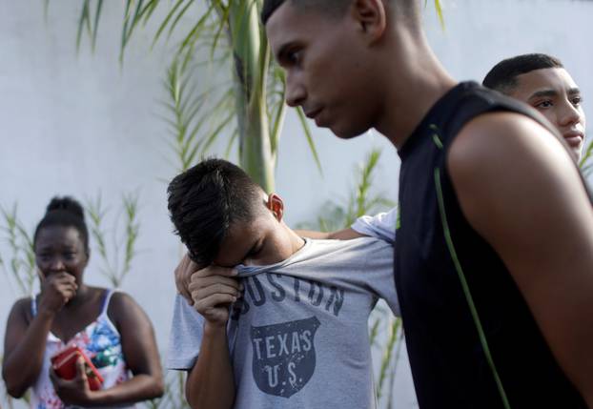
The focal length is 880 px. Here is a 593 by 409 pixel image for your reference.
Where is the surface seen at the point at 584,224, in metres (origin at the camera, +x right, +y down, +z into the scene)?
(0.35, 0.02, 1.07)

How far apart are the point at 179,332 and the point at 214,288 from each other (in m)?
0.23

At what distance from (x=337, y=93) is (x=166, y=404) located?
143 inches

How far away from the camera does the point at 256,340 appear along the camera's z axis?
2.15 meters

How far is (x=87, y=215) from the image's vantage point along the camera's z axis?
478 centimetres

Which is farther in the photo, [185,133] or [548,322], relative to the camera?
[185,133]

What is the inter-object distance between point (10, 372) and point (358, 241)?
1798 mm

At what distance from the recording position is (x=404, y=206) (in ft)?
4.17

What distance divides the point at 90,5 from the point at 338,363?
11.0 feet

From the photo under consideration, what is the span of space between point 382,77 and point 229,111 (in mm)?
3844

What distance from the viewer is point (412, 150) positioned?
4.24ft

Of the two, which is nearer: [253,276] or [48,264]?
[253,276]

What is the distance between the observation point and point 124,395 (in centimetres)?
334

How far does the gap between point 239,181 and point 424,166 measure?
1047mm

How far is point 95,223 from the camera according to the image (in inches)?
181

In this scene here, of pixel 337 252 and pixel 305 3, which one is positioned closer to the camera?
pixel 305 3

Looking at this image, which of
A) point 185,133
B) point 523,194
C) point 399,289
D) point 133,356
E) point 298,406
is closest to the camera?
point 523,194

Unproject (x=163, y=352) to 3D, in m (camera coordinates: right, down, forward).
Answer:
(-0.73, 0.82, 4.87)

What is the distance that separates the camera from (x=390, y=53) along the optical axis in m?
1.33

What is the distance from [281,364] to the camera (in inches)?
83.4

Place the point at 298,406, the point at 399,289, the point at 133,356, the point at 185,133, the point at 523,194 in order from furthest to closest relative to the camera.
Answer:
the point at 185,133 → the point at 133,356 → the point at 298,406 → the point at 399,289 → the point at 523,194

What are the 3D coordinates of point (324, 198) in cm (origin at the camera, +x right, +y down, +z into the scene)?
(17, -3, 538)

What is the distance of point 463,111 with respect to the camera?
1184mm
